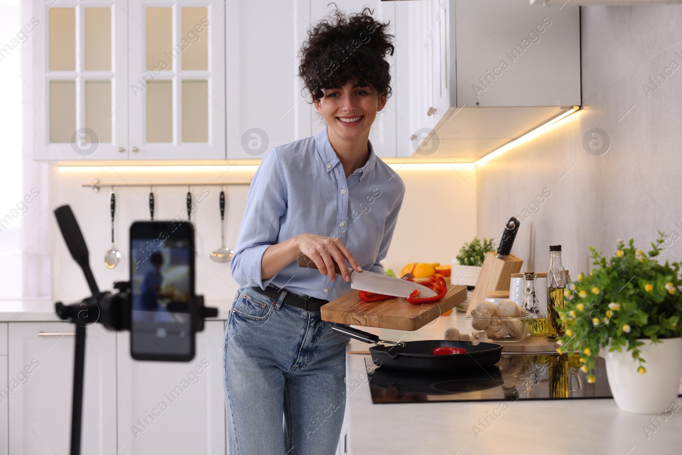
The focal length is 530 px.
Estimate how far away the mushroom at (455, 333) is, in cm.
114.0
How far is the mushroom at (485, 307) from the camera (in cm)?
115.9
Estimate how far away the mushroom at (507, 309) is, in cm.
114.9
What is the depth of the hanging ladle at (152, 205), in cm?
248.6
